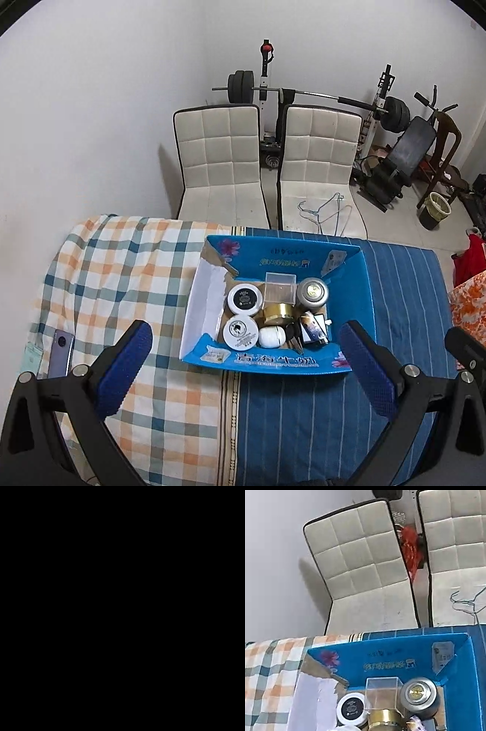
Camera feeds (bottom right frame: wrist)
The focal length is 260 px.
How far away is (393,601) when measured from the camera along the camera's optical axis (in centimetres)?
115.6

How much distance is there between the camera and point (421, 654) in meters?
0.465

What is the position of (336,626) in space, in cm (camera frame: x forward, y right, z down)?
(119.2, -13.3, 6.9)

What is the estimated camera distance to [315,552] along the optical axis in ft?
3.859

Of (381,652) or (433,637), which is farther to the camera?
(381,652)

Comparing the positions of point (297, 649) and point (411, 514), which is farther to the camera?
point (411, 514)

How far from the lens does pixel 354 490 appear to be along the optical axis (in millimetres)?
1987

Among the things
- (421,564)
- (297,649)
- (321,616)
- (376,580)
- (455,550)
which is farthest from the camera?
(421,564)

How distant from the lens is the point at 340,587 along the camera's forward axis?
1.280 metres

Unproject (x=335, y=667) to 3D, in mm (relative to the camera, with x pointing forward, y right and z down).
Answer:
(536, -66, 118)

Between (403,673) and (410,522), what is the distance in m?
1.792

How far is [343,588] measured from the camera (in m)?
1.285

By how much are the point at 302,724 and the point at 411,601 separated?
0.776 metres

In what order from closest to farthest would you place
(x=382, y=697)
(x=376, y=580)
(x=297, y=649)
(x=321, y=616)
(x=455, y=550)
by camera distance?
(x=382, y=697) → (x=297, y=649) → (x=455, y=550) → (x=376, y=580) → (x=321, y=616)

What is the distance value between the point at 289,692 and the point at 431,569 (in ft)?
2.794

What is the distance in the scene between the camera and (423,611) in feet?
4.031

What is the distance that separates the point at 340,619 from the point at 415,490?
1.211m

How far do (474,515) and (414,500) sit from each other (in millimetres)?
1042

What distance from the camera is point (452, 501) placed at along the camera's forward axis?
976mm

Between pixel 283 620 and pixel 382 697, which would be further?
pixel 283 620

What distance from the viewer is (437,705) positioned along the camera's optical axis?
43.4 cm

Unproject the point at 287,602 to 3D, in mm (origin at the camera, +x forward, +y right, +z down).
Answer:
(1221, -386, -50)

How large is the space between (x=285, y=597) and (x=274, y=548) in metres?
0.241
